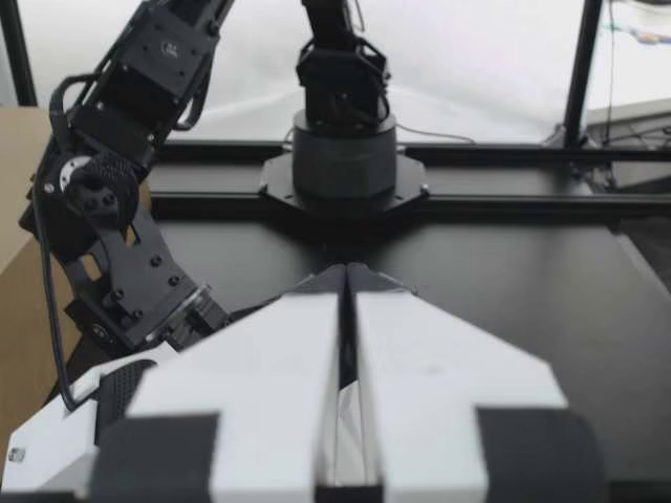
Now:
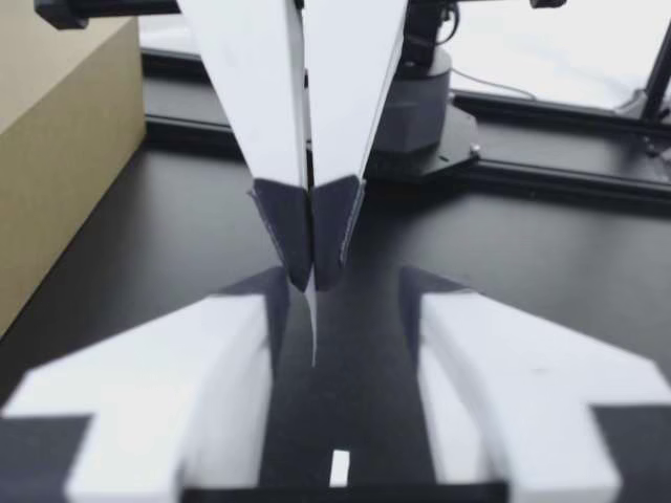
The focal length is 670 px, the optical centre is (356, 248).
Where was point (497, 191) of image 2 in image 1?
[448, 219]
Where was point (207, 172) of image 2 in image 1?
[205, 234]
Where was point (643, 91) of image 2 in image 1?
[562, 125]
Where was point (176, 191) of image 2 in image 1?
[182, 252]
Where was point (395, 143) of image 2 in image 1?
[358, 190]
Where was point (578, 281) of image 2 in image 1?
[520, 280]
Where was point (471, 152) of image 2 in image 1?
[421, 190]
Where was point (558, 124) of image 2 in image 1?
[496, 160]
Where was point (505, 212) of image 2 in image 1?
[457, 235]
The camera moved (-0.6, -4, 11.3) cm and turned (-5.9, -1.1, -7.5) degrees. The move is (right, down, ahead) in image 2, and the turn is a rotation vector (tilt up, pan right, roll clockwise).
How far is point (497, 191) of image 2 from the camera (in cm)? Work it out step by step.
In image 1: (448, 219)
Lens distortion: small
Without the rotation = (448, 219) rotated by (5.9, 1.1, 7.5) degrees = (470, 163)
Shift in y = 163 - 191 = -28 px
Pixels from centre = 163 - 248 = -85 px
Depth = (focal length × move down - pixels from centre × move ahead) / shift = (670 × (-4) - (-85) × 11.3) / (-28) = (-2680 - (-960.5)) / (-28) = -1719.5 / (-28) = 61.4 cm
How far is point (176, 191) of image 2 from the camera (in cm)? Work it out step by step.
In image 1: (182, 252)
Lens distortion: small
Without the rotation = (182, 252) rotated by (5.9, 1.1, 7.5) degrees = (200, 161)
Shift in y = 161 - 191 = -30 px
Pixels from centre = 161 - 248 = -87 px
Depth = (focal length × move down - pixels from centre × move ahead) / shift = (670 × (-4) - (-87) × 11.3) / (-30) = (-2680 - (-983.1)) / (-30) = -1696.9 / (-30) = 56.6 cm
